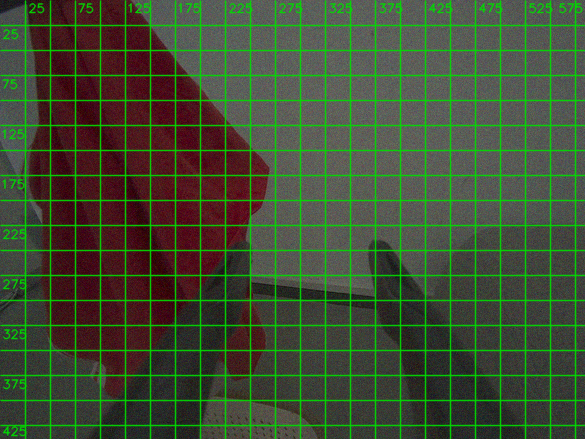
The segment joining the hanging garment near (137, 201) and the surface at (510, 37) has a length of 54.3 centimeters.
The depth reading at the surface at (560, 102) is 42.7 centimeters.
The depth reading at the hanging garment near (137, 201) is 19.6 centimeters.
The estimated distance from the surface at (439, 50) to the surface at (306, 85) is 22.5 centimeters.
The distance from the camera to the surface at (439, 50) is 45.9 centimeters.
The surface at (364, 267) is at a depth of 67.1 centimeters.
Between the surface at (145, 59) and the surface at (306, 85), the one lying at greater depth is the surface at (306, 85).
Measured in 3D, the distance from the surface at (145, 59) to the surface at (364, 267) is 57.5 centimeters.
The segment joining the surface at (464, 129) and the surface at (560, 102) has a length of 14.3 centimeters.
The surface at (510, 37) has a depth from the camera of 41.9 centimeters.
